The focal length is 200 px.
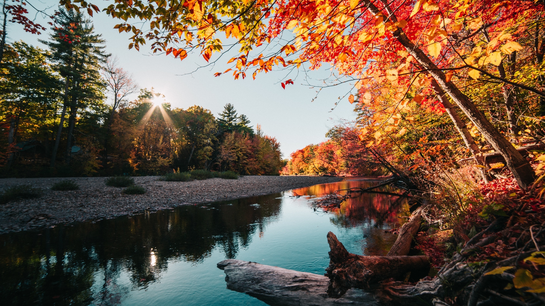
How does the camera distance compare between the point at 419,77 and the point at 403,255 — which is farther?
the point at 403,255

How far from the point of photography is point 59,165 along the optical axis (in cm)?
1538

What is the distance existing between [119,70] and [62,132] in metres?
7.84

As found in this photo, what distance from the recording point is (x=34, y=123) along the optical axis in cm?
1723

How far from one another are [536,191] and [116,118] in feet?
84.4

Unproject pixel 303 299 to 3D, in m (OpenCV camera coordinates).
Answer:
(0.43, 2.03, 2.76)

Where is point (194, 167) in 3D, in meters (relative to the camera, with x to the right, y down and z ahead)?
(-9.85, 1.82, 25.28)

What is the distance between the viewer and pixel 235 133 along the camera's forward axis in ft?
107

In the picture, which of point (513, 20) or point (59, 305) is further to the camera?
point (513, 20)

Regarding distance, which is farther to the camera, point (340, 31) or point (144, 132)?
point (144, 132)

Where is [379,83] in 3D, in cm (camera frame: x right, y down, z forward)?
(138, -90, 257)

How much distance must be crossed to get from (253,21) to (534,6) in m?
5.09

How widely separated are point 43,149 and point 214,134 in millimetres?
16565

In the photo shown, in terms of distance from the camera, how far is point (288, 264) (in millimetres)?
4289

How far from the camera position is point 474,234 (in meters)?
2.39

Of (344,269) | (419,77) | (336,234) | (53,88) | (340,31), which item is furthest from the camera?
(53,88)

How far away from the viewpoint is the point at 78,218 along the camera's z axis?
771cm

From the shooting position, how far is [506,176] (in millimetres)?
3131

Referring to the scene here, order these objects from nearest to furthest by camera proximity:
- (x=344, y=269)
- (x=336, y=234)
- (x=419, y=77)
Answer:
1. (x=419, y=77)
2. (x=344, y=269)
3. (x=336, y=234)

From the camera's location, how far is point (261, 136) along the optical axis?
3856 centimetres

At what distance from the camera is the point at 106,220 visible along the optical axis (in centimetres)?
767

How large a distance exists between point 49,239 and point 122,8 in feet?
23.3

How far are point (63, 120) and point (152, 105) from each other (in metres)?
8.19
